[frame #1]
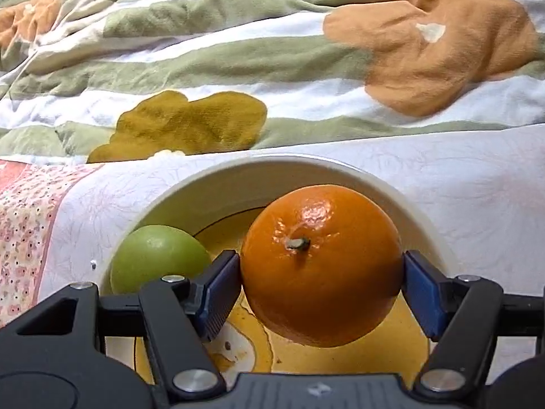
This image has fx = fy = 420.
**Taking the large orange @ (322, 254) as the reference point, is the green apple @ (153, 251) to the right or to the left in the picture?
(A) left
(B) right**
(A) left

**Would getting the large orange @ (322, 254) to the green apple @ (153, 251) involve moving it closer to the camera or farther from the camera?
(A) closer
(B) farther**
(B) farther

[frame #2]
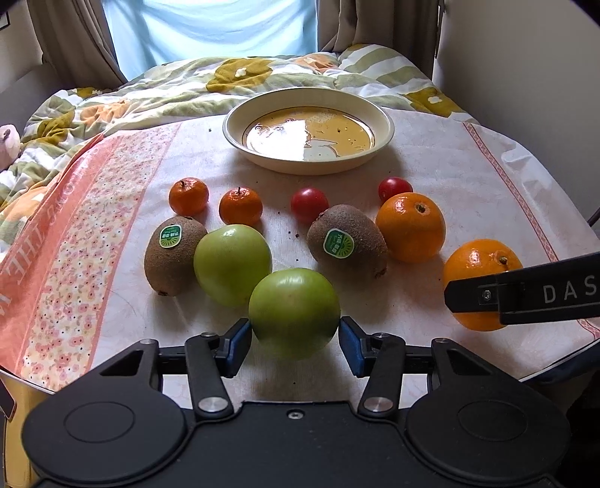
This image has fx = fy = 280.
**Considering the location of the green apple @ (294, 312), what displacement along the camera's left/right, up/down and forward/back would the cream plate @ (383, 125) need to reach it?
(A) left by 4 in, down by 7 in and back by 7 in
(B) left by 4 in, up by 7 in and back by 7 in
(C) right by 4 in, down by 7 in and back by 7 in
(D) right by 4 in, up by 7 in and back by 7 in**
(A) left by 4 in, down by 7 in and back by 7 in

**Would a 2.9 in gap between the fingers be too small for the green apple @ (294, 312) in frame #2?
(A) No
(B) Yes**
(A) No

